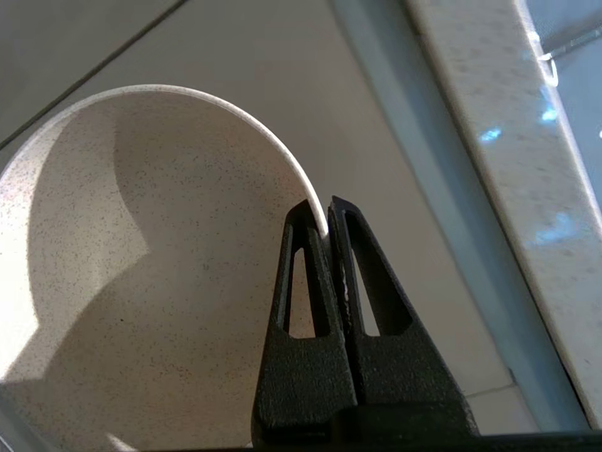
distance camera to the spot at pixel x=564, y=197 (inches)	7.5
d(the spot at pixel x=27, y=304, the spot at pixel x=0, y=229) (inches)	1.3
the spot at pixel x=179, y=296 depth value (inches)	7.6
